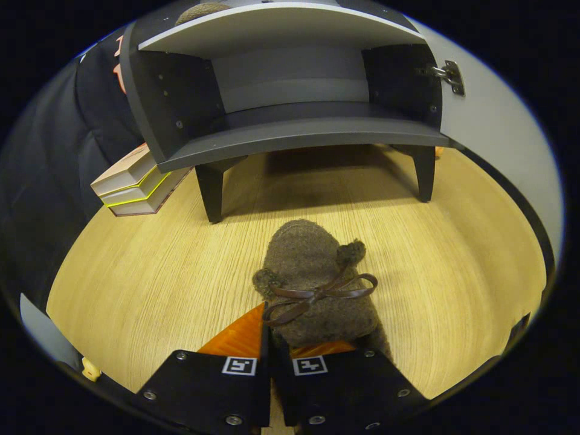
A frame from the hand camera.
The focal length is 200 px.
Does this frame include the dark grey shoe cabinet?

Yep.

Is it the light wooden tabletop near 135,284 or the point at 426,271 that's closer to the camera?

The point at 426,271.

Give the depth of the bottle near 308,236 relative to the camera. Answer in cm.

The camera can't see the bottle from here.

